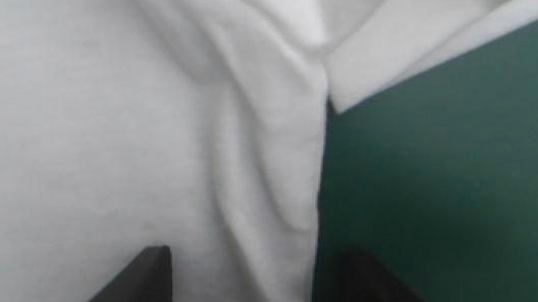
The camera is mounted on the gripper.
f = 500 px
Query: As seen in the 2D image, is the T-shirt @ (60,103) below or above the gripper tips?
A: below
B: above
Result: B
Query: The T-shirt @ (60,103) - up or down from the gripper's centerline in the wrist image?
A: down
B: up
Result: B
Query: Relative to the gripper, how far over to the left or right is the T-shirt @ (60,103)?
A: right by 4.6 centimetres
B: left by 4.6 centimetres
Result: B
